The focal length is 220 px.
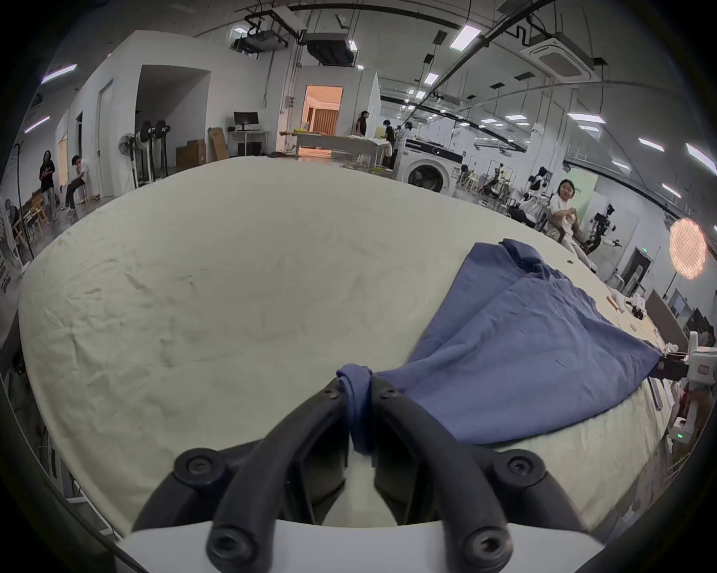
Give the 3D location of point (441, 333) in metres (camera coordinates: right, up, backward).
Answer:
(0.083, -0.048, -0.205)

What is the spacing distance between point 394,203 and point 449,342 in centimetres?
47.4

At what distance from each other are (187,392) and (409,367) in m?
0.162

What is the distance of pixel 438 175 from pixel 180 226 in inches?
86.00

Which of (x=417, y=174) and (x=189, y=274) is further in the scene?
(x=417, y=174)

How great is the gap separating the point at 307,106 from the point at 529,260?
7609 millimetres

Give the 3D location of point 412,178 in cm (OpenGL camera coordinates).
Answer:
(53.3, 107.3, -194.0)

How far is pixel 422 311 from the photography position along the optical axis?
0.758 ft

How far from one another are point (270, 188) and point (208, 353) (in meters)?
0.481

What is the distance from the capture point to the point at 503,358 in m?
0.151

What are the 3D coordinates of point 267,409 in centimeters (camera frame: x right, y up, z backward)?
(-6.2, -8.4, -12.4)

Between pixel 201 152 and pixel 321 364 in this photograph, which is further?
pixel 201 152

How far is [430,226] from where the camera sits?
45.8cm

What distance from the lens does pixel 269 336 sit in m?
0.170

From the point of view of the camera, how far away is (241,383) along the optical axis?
0.133m

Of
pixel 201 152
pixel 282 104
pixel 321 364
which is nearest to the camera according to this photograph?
pixel 321 364

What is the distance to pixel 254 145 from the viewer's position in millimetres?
4567

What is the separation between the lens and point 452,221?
538 mm

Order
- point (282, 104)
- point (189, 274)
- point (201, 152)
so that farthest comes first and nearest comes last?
point (282, 104) → point (201, 152) → point (189, 274)

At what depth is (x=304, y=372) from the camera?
153mm

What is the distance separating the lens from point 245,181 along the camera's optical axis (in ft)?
1.730

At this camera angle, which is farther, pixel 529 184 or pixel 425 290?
pixel 529 184

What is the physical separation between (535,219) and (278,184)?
222.58 inches
